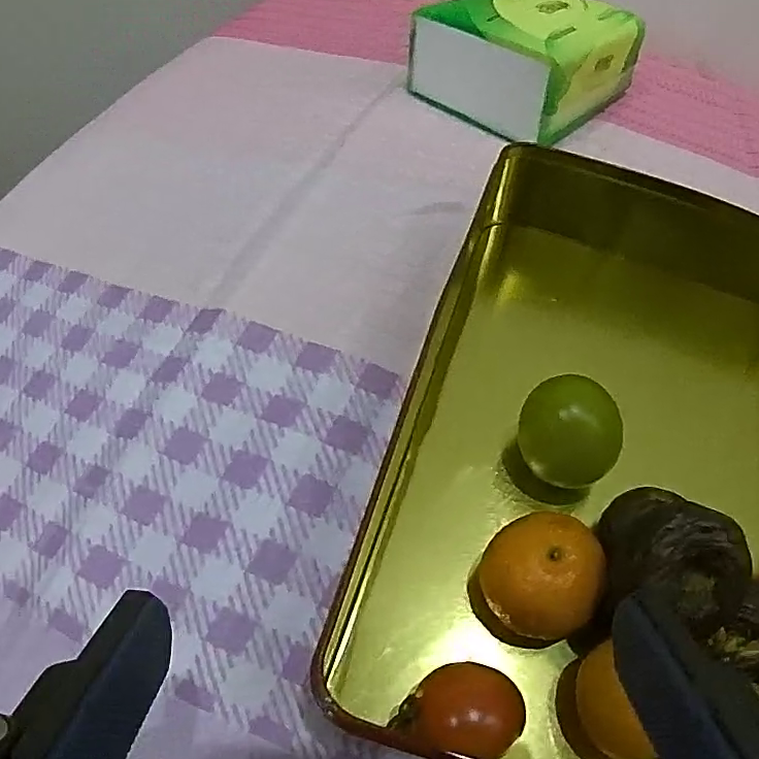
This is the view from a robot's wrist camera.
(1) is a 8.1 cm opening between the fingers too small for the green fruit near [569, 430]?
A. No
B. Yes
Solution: A
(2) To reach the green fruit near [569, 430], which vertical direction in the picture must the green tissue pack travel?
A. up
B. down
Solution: B
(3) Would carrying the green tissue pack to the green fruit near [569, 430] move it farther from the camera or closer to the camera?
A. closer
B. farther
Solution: A
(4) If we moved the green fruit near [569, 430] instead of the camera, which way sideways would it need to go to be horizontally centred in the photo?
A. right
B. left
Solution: B
